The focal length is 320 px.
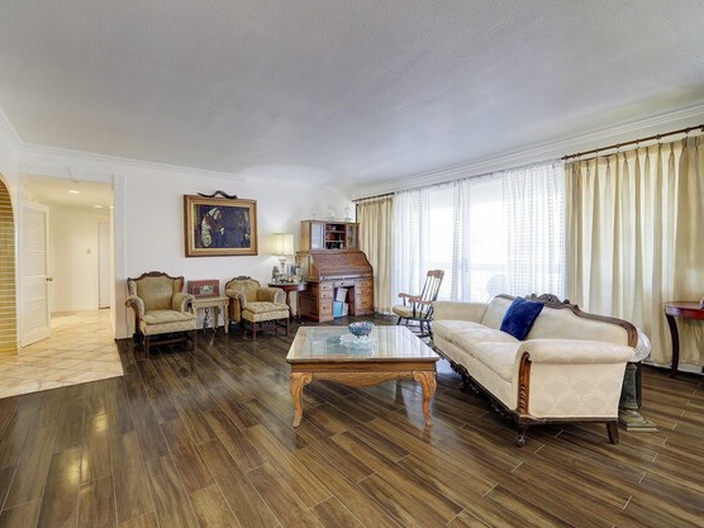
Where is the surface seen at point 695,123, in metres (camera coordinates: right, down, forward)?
(3.35, -1.38, 3.39)

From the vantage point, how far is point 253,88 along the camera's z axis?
2658mm

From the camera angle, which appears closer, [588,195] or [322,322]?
[588,195]

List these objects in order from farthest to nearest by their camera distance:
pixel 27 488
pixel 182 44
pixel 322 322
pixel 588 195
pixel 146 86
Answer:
pixel 322 322, pixel 588 195, pixel 146 86, pixel 182 44, pixel 27 488

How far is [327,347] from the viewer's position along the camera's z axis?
262cm

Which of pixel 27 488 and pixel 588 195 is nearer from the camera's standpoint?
pixel 27 488

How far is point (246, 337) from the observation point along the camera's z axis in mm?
4633

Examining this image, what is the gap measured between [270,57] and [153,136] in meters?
2.19

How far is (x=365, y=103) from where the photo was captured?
3.02 metres

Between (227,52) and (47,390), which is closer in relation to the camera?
(227,52)

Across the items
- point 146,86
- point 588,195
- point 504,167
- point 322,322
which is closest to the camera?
point 146,86

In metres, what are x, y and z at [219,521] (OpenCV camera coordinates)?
(-0.61, 1.17, 1.43)

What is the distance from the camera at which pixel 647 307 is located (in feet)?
11.8

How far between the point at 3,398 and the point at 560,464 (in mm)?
4224

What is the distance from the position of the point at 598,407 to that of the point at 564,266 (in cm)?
242

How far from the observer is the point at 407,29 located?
2045 millimetres

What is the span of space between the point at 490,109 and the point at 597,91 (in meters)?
0.85

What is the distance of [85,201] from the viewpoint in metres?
6.09

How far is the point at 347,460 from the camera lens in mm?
1905

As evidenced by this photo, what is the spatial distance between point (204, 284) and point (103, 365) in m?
1.86

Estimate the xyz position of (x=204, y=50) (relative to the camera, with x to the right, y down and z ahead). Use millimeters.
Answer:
(-1022, -1471, 2127)

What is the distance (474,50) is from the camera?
228 cm

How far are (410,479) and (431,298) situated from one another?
3677mm
